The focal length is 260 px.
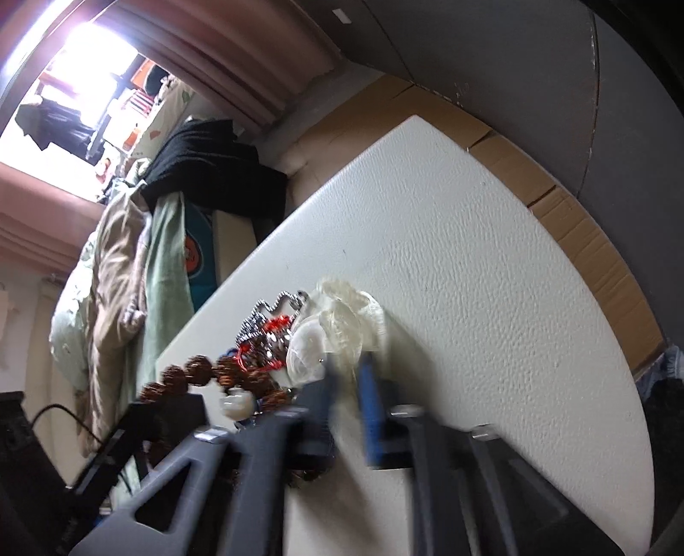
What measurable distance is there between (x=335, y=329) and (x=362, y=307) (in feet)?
0.06

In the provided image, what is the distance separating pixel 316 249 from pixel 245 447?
137 millimetres

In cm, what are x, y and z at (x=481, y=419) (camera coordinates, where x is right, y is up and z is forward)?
(6.0, -5.5, 9.6)

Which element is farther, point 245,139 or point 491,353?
point 245,139

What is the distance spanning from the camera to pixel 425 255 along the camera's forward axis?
0.13 metres

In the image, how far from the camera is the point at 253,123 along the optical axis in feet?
3.84

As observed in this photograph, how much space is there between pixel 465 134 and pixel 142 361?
952mm

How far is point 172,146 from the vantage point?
0.72 m

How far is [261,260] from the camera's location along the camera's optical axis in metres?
0.21

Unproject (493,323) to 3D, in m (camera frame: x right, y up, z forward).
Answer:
(0.066, -0.013, 0.104)

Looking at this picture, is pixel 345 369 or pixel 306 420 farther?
pixel 345 369

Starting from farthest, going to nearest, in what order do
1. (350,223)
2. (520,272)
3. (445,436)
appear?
1. (350,223)
2. (520,272)
3. (445,436)

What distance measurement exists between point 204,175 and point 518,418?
87.5 centimetres

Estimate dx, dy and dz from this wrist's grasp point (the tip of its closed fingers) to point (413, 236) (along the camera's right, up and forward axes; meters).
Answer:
(0.035, 0.068, 0.008)

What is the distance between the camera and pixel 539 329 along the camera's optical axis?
90mm

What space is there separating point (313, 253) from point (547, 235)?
0.468ft

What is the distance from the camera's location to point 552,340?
85mm

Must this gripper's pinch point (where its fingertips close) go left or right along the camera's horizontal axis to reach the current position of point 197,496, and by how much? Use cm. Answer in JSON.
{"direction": "left", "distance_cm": 3.6}

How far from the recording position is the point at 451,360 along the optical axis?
0.365ft

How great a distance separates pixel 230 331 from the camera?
212mm

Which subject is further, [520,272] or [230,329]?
[230,329]

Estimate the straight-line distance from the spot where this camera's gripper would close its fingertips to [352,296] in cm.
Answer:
3.6

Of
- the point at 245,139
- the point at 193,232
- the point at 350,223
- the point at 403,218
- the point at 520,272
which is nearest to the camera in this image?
the point at 520,272

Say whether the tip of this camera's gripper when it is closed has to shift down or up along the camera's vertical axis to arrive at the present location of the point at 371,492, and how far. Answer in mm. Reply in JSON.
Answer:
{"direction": "down", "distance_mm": 71}

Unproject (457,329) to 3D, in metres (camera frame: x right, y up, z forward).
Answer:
(0.051, -0.016, 0.113)

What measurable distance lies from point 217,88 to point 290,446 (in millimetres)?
1507

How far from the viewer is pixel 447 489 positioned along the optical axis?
4.5 cm
